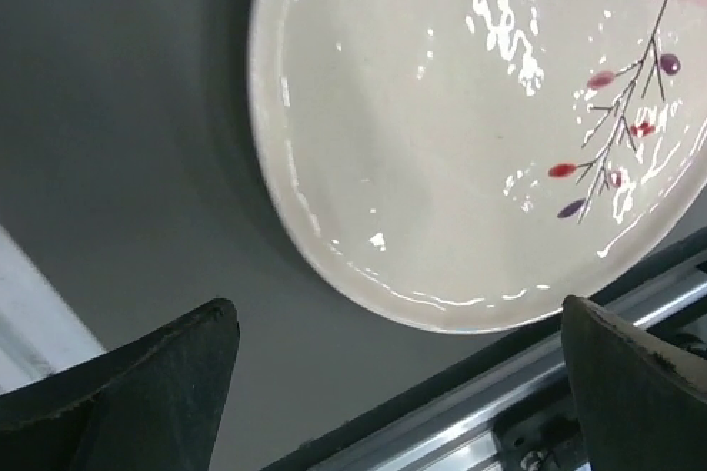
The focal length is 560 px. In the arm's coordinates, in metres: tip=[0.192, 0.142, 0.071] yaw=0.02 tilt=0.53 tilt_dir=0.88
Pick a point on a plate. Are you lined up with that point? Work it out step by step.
Plate: at (503, 86)
Spot straight below the gripper: (345, 232)
Gap right in the picture ≈ 0.060 m
Gap up in the picture ≈ 0.044 m
Picture right, in the arm's axes = (cos(yaw), sin(yaw)) = (cos(0.02), sin(0.02)) = (1.000, 0.020)
Picture up, in the arm's axes = (-sin(yaw), cos(yaw)) = (-0.020, 1.000)
Move = gap right * picture right + gap up * picture up = 0.060 * (1.000, 0.020) + 0.044 * (-0.020, 1.000) = (0.059, 0.045) m
New position = tip + move = (0.192, 0.142) + (0.059, 0.045) = (0.251, 0.187) m
Distance to move = sqrt(0.059^2 + 0.045^2) = 0.074 m
Lined up (within 0.02 m)? 0.074 >= 0.02, so no
